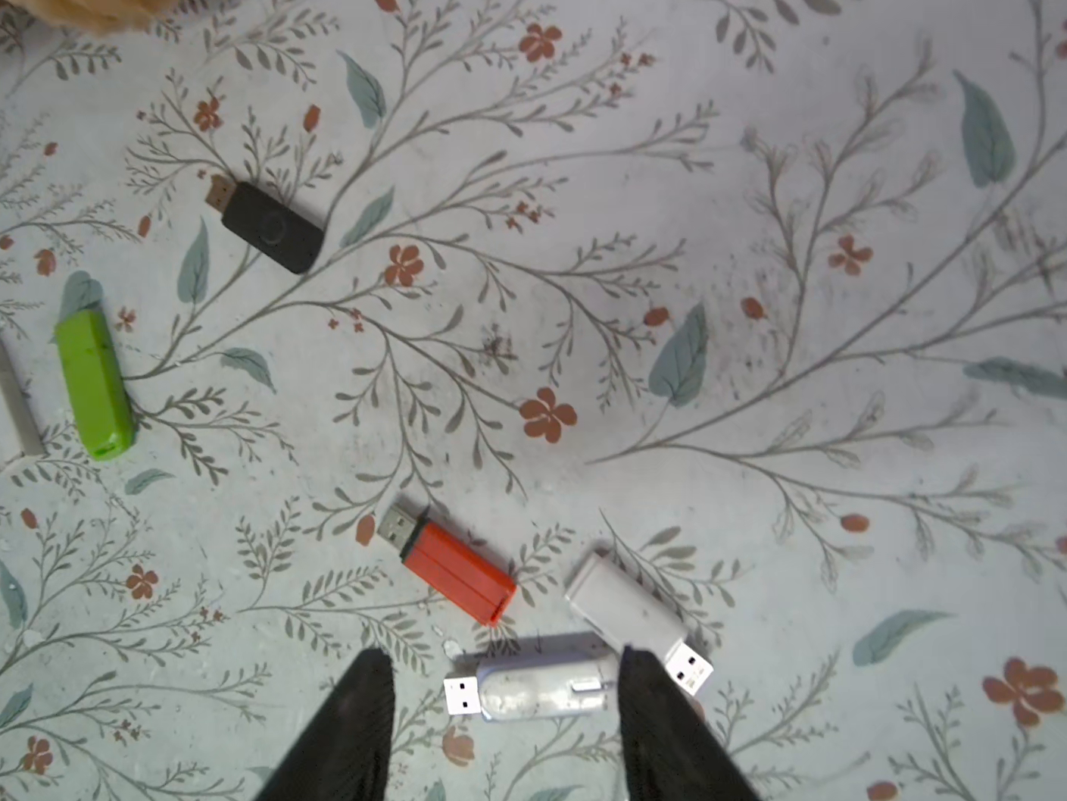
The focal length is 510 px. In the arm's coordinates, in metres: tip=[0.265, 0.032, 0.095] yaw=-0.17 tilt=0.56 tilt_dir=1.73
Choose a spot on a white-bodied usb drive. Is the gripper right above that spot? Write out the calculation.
White-bodied usb drive: at (626, 610)
Where the gripper would land: (555, 563)
Offset right in the picture ≈ 0.024 m
Offset up in the picture ≈ -0.011 m
Picture right, in the arm's axes = (cos(yaw), sin(yaw)) = (cos(-0.17), sin(-0.17)) = (0.986, -0.169)
Picture up, in the arm's axes = (-sin(yaw), cos(yaw)) = (0.169, 0.986)
Move = offset right × picture right + offset up × picture up = 0.024 × (0.986, -0.169) + (-0.011) × (0.169, 0.986) = (0.022, -0.015) m
Target = tip + move = (0.265, 0.032) + (0.022, -0.015) = (0.287, 0.017) m
Distance to move = √(0.022² + (-0.015)²) = 0.027 m
Lined up (within 0.02 m)? 0.027 ≥ 0.02, so no
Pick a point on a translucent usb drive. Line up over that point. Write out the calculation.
Translucent usb drive: at (533, 687)
Where the gripper would land: (555, 563)
Offset right in the picture ≈ -0.007 m
Offset up in the picture ≈ -0.037 m
Picture right, in the arm's axes = (cos(yaw), sin(yaw)) = (cos(-0.17), sin(-0.17)) = (0.986, -0.169)
Picture up, in the arm's axes = (-sin(yaw), cos(yaw)) = (0.169, 0.986)
Move = offset right × picture right + offset up × picture up = -0.007 × (0.986, -0.169) + (-0.037) × (0.169, 0.986) = (-0.013, -0.035) m
Target = tip + move = (0.265, 0.032) + (-0.013, -0.035) = (0.252, -0.003) m
Distance to move = √((-0.013)² + (-0.035)²) = 0.037 m
Lined up before the move (within 0.02 m)? 0.037 ≥ 0.02, so no
